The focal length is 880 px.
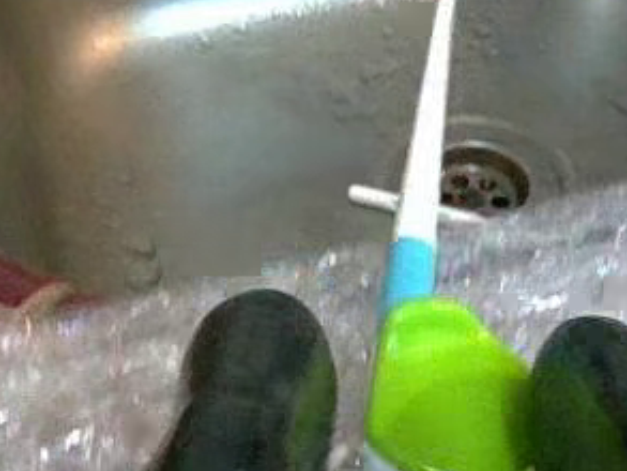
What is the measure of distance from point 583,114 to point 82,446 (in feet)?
1.21

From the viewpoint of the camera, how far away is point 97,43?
41.1 cm

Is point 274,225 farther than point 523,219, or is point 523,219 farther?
point 274,225

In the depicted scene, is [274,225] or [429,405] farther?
[274,225]

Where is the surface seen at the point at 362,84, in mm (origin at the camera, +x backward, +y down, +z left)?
(-438, -75, -24)

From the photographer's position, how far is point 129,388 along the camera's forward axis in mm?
118

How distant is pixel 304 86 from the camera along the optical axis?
1.430ft

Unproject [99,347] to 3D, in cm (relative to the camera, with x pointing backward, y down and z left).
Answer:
(-12.4, 1.6, 3.0)

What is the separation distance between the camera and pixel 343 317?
0.411 ft

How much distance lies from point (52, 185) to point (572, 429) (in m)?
0.30

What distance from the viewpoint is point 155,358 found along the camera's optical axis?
0.398 feet

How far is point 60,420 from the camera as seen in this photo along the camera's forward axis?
11.5 cm

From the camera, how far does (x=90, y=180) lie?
37.2cm

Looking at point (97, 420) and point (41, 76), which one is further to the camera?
point (41, 76)

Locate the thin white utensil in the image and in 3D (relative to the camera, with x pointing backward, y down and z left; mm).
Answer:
(418, 161), at (-158, -13, -19)

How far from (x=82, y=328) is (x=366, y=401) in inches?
1.75

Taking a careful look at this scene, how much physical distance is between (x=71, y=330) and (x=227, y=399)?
54 mm

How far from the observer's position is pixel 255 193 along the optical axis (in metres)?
0.39
